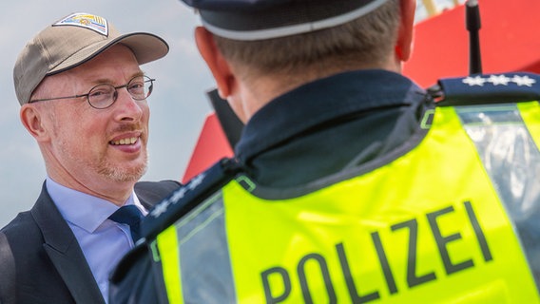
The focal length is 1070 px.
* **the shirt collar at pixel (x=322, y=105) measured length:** 5.3 in
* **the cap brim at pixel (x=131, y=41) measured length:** 7.4 in
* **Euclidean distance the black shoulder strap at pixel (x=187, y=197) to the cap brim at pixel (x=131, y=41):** 31.3 in
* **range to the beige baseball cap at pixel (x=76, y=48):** 60.7 in
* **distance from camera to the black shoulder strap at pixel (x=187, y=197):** 33.2 in
